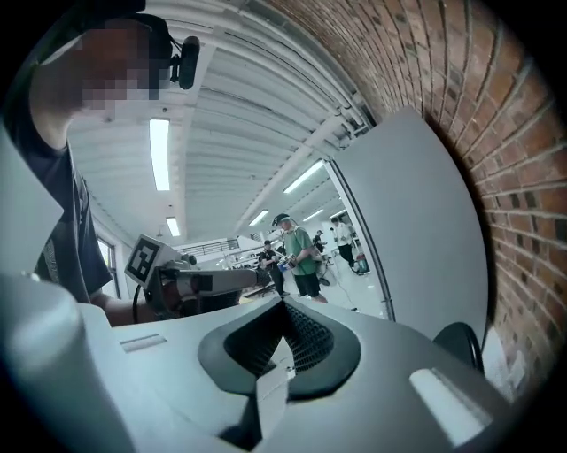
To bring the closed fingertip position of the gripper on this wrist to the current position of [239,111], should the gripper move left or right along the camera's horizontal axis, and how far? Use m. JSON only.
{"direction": "left", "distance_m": 0.534}

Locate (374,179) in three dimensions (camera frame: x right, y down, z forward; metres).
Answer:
(0.425, -0.245, 0.536)

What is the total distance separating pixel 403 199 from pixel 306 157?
2.364 metres

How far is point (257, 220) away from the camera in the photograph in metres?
3.860

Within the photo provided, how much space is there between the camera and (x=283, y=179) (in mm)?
2754

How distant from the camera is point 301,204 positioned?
406.2cm

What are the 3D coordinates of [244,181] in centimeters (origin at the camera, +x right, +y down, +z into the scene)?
(-82.3, -105.4, 269.6)

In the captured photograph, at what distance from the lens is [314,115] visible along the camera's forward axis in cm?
161.7

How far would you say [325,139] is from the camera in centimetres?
214.9

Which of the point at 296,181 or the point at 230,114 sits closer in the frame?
the point at 230,114

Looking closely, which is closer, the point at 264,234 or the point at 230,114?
the point at 230,114

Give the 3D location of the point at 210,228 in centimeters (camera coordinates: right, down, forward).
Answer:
(-226.3, -7.9, 384.3)

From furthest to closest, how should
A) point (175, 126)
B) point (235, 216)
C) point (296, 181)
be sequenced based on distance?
point (235, 216), point (296, 181), point (175, 126)

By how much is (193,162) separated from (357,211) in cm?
229.4

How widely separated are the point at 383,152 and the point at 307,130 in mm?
1922

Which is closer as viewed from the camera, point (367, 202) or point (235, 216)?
point (367, 202)

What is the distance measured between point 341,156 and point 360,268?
310.7 cm

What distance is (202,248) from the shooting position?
332.5 cm

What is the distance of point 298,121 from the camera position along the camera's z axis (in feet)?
5.494

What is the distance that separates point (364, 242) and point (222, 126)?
2.009 m

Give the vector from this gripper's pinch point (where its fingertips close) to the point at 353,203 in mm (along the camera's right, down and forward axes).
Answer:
(364, -196, 521)

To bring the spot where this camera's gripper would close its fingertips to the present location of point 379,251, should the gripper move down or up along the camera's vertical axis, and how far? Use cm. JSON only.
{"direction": "down", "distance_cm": 4.6}

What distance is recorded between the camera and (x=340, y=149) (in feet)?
8.160

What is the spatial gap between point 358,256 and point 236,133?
3.531 metres

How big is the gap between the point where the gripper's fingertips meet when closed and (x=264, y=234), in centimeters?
405.4

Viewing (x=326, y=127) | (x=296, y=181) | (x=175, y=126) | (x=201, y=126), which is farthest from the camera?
(x=296, y=181)

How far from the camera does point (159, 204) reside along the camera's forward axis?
6.884 ft
